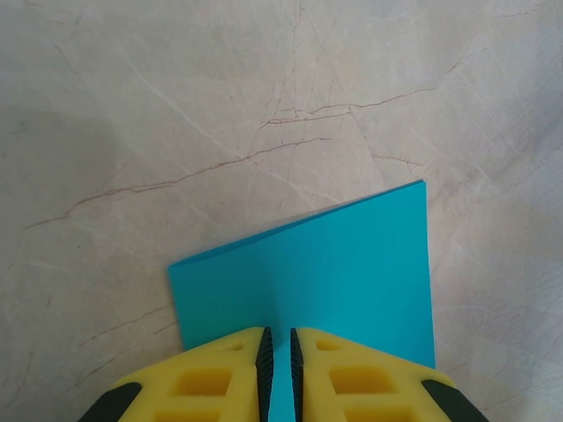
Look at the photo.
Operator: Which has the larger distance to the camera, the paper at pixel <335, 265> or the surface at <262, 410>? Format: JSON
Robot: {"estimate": "paper at pixel <335, 265>"}
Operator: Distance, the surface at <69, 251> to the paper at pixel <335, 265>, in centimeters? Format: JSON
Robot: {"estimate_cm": 7.0}
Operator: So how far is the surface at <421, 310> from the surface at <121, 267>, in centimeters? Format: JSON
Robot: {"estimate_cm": 11.1}
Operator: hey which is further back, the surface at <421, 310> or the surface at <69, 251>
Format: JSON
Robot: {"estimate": "surface at <421, 310>"}
